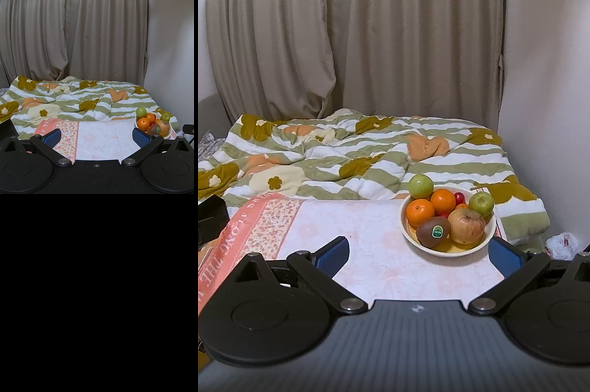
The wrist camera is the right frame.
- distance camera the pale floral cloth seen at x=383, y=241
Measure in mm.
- 440 mm.
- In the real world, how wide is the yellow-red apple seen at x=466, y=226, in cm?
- 6.5 cm.
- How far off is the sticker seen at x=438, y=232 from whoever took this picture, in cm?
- 37.9 cm.
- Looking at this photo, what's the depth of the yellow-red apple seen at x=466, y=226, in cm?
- 39.2 cm.
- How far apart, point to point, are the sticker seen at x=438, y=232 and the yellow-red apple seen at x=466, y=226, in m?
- 0.054 m.
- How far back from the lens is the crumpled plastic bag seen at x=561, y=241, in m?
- 0.732 m.
